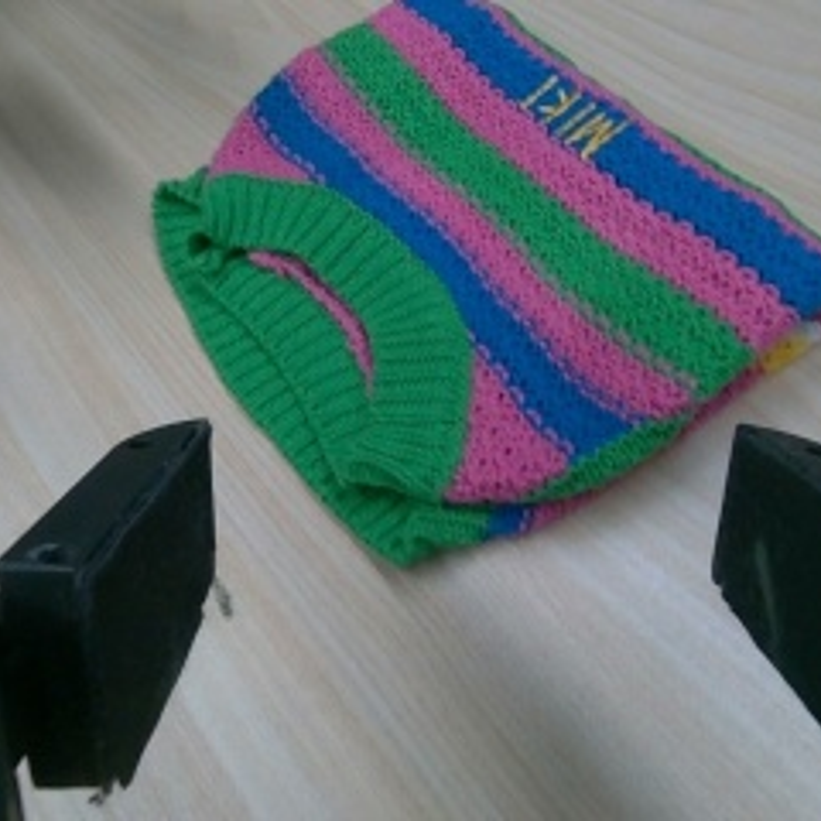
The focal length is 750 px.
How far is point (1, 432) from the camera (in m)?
0.204
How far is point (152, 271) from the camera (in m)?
0.226
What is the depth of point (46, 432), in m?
0.202
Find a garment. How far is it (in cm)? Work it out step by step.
Pixel: (487, 282)
Edge pixels: (270, 437), (648, 121)
Size in the image = sqrt((648 - 270)^2 + (437 - 121)^2) = 493 px
Physical size: about 12.7 cm
Distance from the camera = focal length * physical size / size in the image = 750 * 12.7 / 493 = 19.3 cm
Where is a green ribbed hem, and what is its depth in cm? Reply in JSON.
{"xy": [371, 436], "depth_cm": 17.3}
